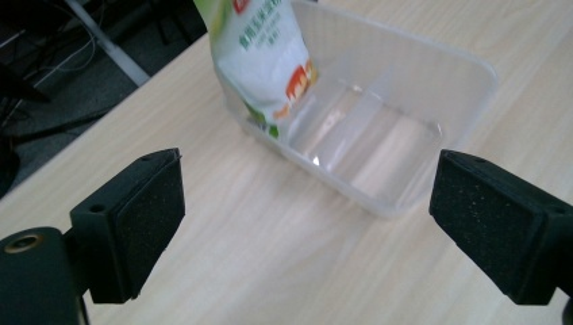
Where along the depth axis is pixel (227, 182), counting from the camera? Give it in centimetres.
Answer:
Depth: 33.8 centimetres.
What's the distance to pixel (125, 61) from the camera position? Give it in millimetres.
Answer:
It's roughly 1456 millimetres from the lens.
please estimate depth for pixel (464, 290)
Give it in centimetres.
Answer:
Its depth is about 24.9 centimetres.
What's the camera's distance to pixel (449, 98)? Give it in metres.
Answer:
I'd estimate 0.290 metres.
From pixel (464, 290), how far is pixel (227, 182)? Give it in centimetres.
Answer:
~25.3 centimetres
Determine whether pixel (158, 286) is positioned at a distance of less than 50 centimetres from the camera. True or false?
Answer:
true
